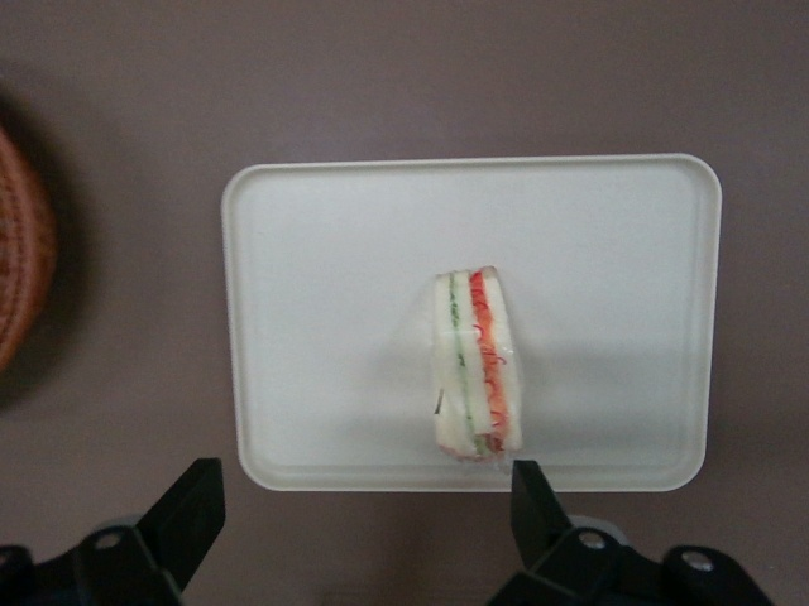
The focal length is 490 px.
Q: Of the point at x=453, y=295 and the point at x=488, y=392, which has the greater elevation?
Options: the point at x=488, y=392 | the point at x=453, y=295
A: the point at x=488, y=392
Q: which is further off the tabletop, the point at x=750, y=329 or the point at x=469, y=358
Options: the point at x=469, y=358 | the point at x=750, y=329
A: the point at x=469, y=358
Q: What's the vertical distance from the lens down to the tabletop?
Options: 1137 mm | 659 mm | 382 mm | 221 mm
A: 382 mm
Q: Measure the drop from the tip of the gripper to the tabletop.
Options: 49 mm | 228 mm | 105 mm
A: 228 mm
